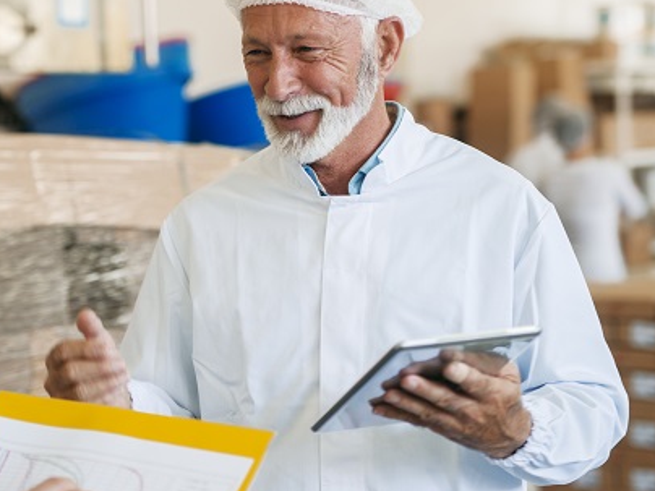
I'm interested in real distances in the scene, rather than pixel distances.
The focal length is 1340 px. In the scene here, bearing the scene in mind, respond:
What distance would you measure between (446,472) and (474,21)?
24.6 feet

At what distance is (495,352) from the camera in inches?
64.8

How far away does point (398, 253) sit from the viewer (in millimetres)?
1900

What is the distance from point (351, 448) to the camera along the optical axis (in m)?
1.85

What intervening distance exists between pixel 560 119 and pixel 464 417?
5.45m

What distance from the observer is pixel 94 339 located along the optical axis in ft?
5.63

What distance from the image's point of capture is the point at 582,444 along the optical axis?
1.81m

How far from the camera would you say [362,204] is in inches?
75.9

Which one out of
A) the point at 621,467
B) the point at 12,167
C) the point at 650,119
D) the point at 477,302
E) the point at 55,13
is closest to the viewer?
the point at 477,302

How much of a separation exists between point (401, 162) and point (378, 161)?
0.11 ft

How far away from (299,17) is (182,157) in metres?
0.99

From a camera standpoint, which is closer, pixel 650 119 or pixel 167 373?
pixel 167 373

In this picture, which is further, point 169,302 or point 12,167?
point 12,167

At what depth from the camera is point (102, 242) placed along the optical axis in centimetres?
271

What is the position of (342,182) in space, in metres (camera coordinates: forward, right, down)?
(1.99, 0.02, -0.09)

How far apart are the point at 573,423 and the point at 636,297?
12.6 ft

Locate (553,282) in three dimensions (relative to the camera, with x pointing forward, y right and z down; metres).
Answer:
(1.87, 0.31, 0.05)

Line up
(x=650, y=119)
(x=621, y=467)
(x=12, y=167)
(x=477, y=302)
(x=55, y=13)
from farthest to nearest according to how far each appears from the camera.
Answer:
(x=650, y=119)
(x=621, y=467)
(x=55, y=13)
(x=12, y=167)
(x=477, y=302)

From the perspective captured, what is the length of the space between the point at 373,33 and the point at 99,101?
149 centimetres

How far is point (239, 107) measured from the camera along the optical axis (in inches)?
135

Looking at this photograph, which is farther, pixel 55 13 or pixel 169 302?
pixel 55 13

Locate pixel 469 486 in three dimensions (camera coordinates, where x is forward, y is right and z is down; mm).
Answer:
(1848, 194, 332)

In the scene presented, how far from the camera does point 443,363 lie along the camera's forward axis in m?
1.56
